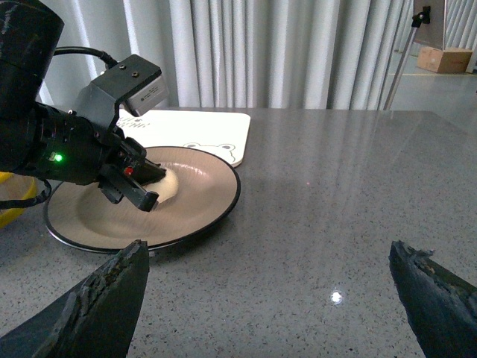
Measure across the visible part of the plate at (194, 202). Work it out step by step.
Actual span ~ 21.2 cm
Edge pixels: (56, 239), (231, 167)
Span in pixels = sqrt((231 - 56)**2 + (239 - 167)**2) = 189 px
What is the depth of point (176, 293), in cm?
27.7
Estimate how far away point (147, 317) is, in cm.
25.6
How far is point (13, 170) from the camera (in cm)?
23.1
